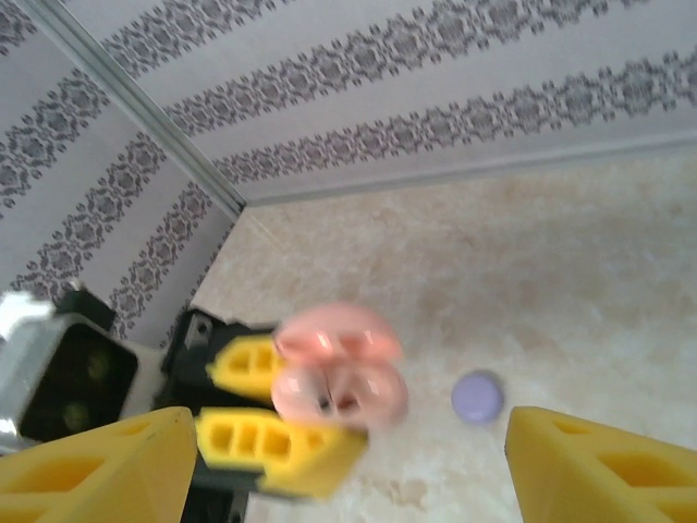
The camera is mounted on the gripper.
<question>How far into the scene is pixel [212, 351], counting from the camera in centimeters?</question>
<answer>18.9</answer>
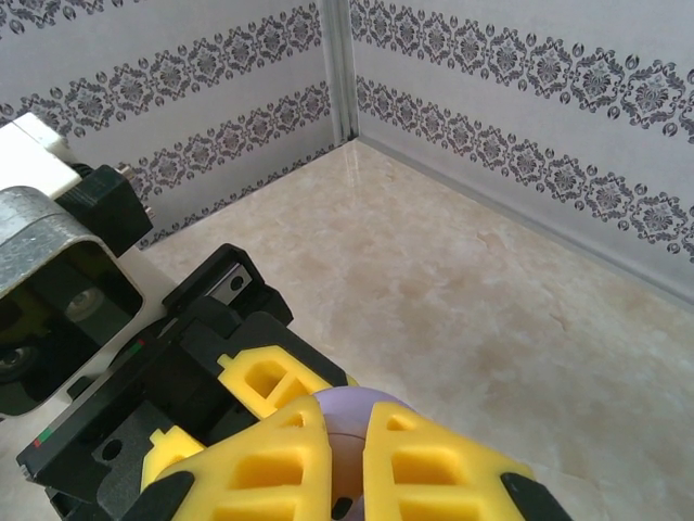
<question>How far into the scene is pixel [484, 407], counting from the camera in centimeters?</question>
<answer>43.8</answer>
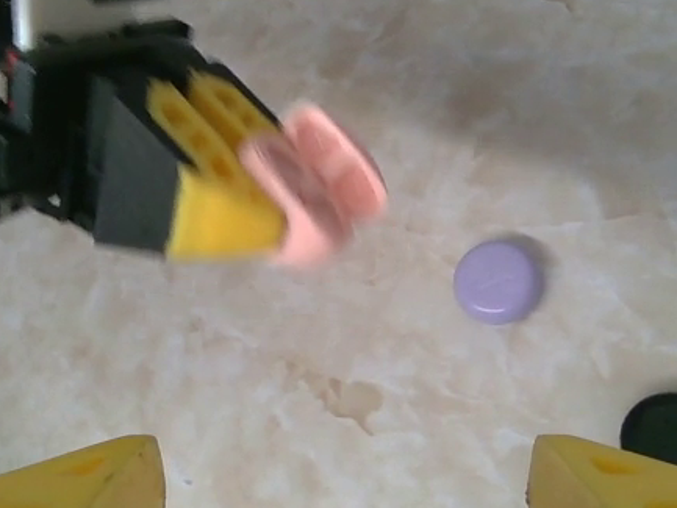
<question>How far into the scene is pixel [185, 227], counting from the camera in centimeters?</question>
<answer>20.1</answer>
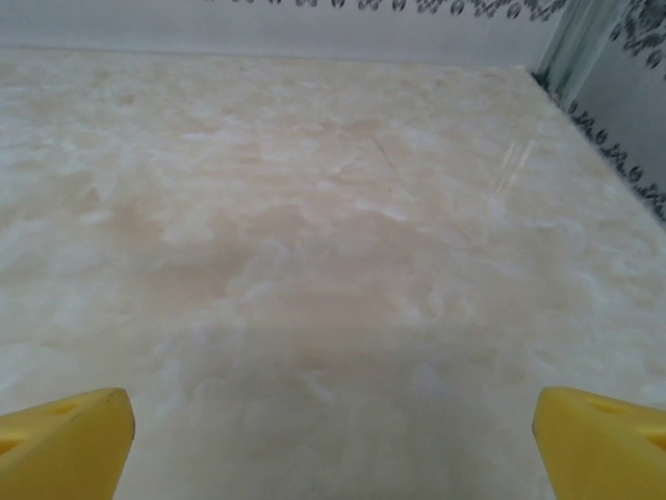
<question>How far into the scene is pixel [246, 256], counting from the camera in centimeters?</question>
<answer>22.4</answer>
